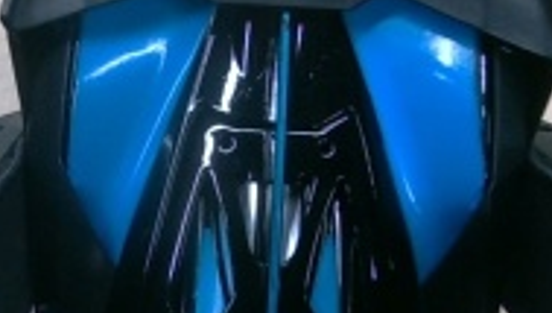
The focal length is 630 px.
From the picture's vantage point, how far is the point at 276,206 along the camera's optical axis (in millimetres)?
78

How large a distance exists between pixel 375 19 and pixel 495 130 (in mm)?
19

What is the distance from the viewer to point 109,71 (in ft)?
0.242

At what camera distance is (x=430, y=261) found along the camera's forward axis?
79 millimetres

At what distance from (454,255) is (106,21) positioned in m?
0.050

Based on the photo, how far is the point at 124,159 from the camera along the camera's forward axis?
7.6 centimetres

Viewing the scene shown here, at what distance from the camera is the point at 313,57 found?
75 millimetres

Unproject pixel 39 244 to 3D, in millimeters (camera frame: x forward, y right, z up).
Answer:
(80, -31, -11)

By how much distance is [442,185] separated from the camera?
0.078 metres

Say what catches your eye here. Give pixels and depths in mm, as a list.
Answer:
- car [278, 182]: 78 mm

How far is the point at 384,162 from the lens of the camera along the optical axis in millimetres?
77

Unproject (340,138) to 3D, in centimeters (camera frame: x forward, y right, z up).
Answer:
(7.7, 0.7, 0.2)

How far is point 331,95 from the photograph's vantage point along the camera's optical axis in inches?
3.00

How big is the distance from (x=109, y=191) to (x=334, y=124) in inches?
1.12

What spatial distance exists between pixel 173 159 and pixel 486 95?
0.124 feet
